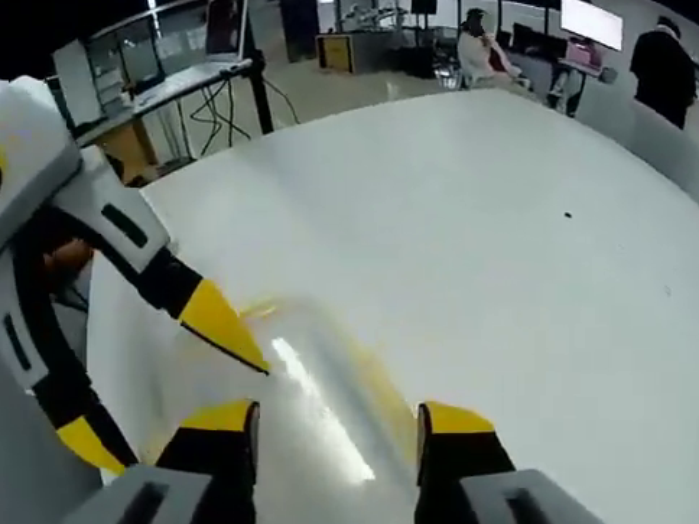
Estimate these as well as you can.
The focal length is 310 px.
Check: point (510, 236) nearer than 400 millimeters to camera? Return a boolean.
True
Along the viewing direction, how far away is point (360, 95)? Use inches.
Approx. 105.8 inches.
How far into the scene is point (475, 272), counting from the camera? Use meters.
Approx. 0.280 meters.
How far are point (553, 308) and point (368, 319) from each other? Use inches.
Approx. 7.1 inches.
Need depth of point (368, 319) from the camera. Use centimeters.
Approx. 25.2 centimeters.
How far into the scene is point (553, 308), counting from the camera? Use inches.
Approx. 9.5 inches.
